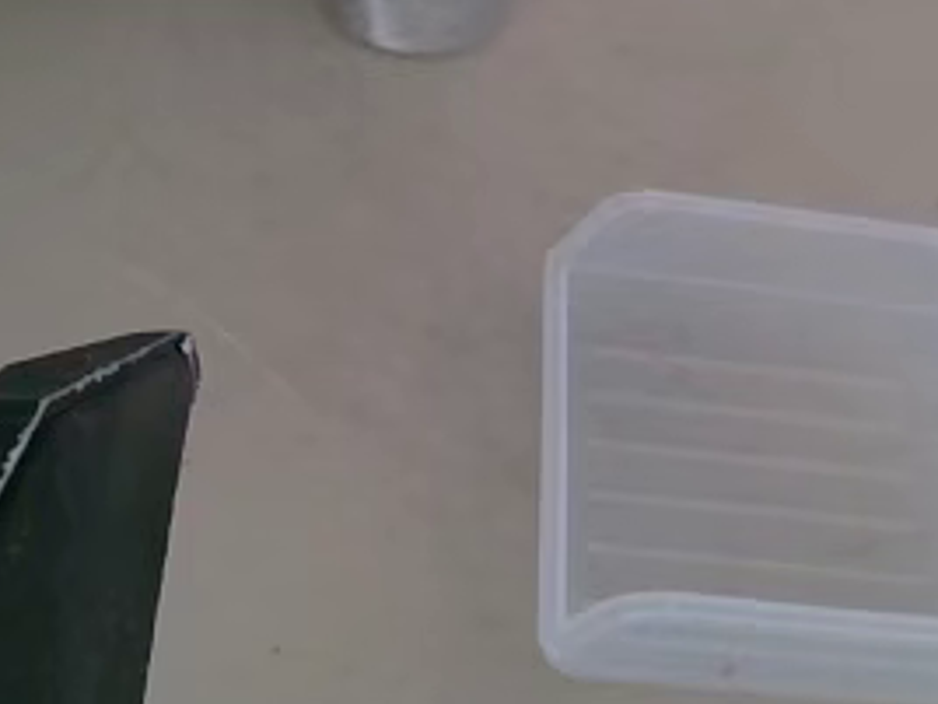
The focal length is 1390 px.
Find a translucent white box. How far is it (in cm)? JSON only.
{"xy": [775, 642], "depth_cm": 28.5}
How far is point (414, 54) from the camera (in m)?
0.39
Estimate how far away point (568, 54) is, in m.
0.40
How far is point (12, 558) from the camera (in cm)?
7.0
